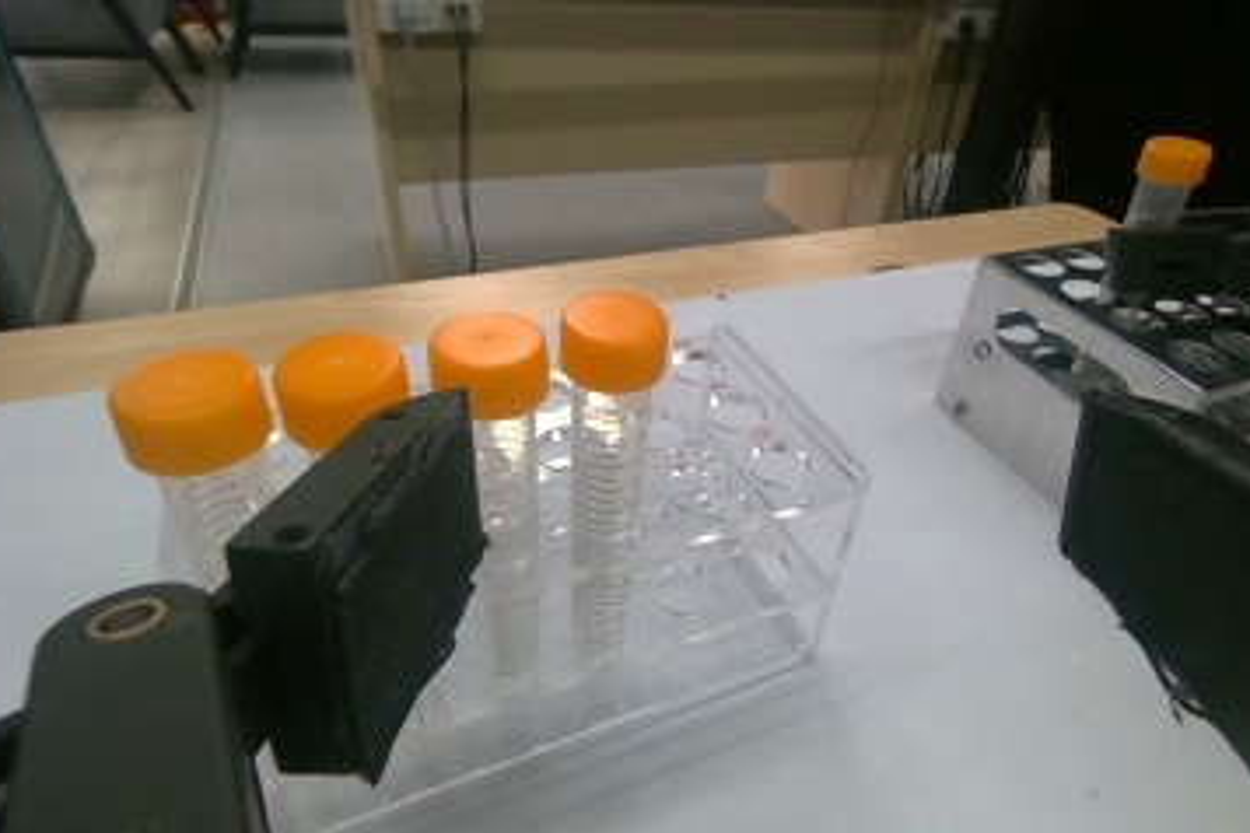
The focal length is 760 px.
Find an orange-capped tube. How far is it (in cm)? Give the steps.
Location: (341, 379)
Edge pixels: (281, 413), (400, 353)
Size in the image = sqrt((400 - 281)^2 + (413 - 353)^2) = 133 px
Actual size ≈ 2.1 cm
Depth = focal length * actual size / size in the image = 760 * 2.1 / 133 = 12.0 cm
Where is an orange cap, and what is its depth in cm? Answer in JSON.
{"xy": [190, 411], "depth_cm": 11.4}
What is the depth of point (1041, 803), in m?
0.200
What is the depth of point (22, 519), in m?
0.249
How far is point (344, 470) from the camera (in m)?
0.072
